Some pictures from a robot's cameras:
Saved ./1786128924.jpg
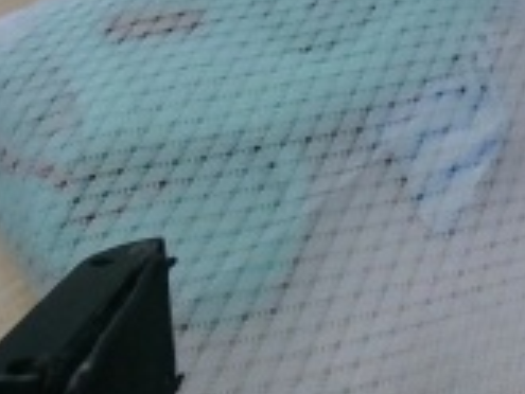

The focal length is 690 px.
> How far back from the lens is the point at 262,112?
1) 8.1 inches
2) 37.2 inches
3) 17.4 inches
1)
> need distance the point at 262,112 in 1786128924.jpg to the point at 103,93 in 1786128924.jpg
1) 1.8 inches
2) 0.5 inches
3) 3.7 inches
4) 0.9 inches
1)
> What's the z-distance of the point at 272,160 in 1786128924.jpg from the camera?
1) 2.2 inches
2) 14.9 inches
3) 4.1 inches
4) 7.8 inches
4)
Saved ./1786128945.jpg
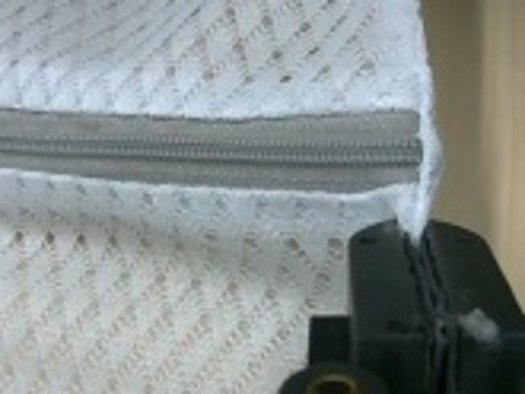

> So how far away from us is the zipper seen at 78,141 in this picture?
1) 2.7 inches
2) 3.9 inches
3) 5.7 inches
3)
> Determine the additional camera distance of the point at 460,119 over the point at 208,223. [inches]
0.8 inches.
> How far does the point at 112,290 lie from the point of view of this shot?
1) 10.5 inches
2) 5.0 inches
2)
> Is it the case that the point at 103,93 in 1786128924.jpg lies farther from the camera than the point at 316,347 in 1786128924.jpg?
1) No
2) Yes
2)
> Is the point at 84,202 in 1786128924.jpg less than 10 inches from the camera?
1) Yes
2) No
1)
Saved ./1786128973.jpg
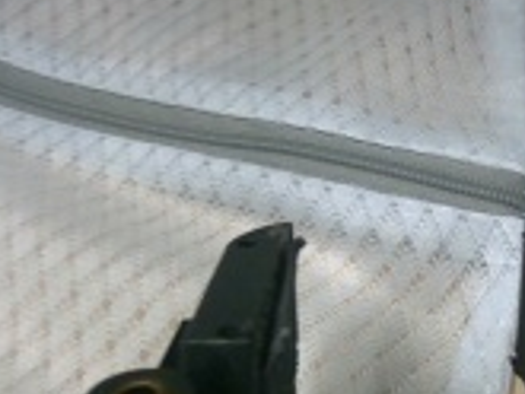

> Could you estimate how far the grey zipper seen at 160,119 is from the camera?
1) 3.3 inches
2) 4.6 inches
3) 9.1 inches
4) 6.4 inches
4)
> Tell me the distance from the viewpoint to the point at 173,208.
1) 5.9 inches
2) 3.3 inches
1)
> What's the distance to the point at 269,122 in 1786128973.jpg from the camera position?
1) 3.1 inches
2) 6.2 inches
2)
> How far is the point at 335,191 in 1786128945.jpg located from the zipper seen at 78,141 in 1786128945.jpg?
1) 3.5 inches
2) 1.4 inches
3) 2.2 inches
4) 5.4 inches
3)
